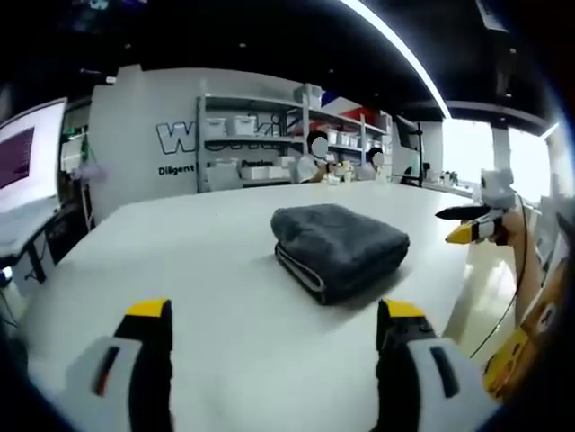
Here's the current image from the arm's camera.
1. Which would the camera see as farther away: the spot at pixel x=214, y=294 or the spot at pixel x=323, y=161?
the spot at pixel x=323, y=161
2. Estimate how far the spot at pixel x=225, y=127 lies from the spot at pixel x=214, y=294 in the physical scene. Answer in m.
about 2.45 meters
3. Estimate the distance from the camera to the spot at pixel x=153, y=203. Answer in m.
about 0.85 meters
